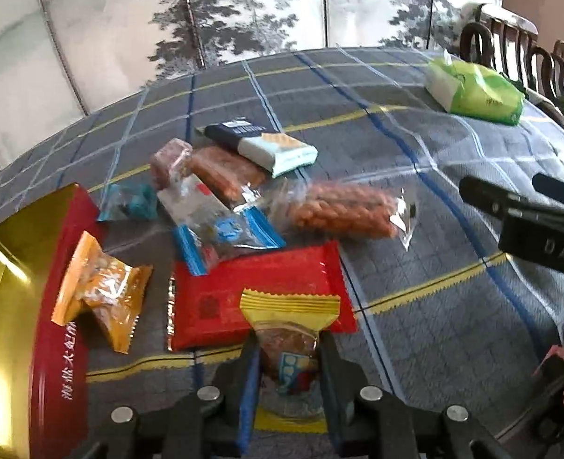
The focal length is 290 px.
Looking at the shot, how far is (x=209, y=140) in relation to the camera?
12.00 inches

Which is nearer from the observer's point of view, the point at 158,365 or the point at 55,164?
the point at 158,365

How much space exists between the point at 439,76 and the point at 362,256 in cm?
31.2

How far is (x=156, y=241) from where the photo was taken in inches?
8.35

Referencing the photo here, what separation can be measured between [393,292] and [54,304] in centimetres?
21.8

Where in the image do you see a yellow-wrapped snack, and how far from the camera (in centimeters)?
(289,337), 10.5 centimeters

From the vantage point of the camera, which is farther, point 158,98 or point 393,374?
point 158,98

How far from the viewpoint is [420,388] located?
0.124 m

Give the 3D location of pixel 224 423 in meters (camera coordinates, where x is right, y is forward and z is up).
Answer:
(-0.016, 0.065, -0.053)

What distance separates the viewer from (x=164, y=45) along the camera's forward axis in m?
0.775

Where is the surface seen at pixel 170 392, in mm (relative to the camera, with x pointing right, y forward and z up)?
(-64, 135, -90)

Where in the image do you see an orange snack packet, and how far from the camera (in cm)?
(106, 295), 15.2 cm

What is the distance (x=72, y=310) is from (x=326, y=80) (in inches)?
16.82

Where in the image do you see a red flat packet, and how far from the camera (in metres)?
(231, 282), 0.167 metres

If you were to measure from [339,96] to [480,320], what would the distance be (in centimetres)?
31.8

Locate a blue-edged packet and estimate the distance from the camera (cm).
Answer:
[219,229], 17.3 cm

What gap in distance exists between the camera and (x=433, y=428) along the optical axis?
57 mm

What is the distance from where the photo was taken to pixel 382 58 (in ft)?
1.588

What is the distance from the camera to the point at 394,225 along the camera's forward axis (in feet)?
0.588

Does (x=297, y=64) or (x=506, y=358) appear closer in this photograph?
(x=506, y=358)

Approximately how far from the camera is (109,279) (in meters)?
0.157
